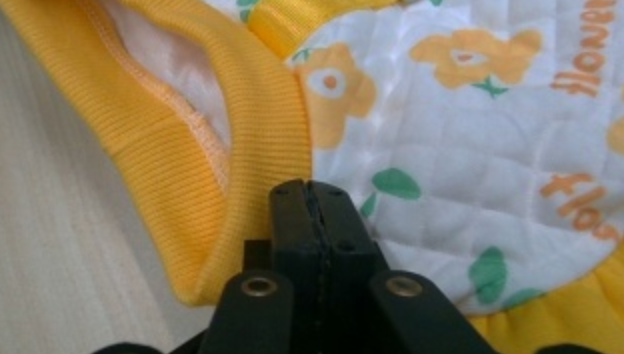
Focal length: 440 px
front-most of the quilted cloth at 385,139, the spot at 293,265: the spot at 293,265
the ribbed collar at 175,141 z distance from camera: 9.7cm
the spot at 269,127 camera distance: 9.5cm
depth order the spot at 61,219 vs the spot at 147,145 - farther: the spot at 61,219
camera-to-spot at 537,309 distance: 9.0cm
